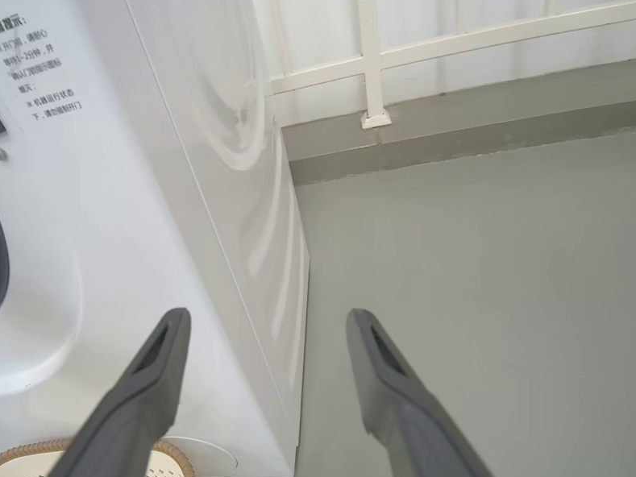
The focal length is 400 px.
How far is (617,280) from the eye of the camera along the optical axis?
0.656 m

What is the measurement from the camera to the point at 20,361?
0.341 meters

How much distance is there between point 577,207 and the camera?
0.824 m

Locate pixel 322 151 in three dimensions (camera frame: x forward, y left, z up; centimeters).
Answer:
(110.6, -0.8, 23.0)

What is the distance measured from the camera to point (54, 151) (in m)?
0.205

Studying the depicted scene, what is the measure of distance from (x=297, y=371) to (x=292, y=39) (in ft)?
3.012

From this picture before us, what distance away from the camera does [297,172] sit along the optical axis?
111.1cm

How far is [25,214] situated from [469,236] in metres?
0.744

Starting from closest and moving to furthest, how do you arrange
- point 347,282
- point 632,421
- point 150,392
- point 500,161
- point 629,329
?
point 150,392 < point 632,421 < point 629,329 < point 347,282 < point 500,161

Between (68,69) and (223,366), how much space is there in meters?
0.231

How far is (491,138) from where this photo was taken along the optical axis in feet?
3.450

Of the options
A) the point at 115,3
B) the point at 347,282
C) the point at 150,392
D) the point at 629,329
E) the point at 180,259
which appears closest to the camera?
the point at 150,392

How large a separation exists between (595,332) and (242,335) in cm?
51.6

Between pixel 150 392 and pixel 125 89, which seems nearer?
pixel 150 392

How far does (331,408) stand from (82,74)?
1.625 feet

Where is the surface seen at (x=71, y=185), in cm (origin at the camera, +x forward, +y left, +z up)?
(21.7, 14.4, 3.2)

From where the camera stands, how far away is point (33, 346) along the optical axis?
32.8 cm

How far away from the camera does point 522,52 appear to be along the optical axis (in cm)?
118.6

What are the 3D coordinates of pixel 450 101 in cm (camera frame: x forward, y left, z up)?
(120.4, -35.6, 37.0)

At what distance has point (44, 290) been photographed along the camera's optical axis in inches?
11.35

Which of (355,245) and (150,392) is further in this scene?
(355,245)

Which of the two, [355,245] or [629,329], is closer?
[629,329]

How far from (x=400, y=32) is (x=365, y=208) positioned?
0.484 meters
